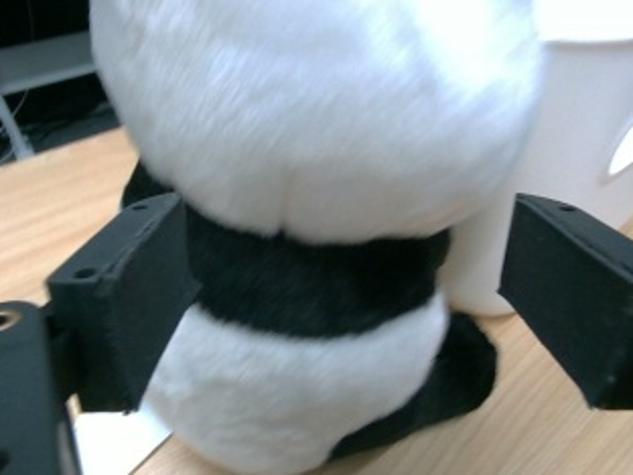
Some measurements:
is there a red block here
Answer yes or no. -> no
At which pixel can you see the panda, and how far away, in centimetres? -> (317, 197), 11 centimeters
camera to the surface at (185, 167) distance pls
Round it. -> 11 centimeters
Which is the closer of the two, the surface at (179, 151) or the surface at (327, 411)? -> the surface at (179, 151)
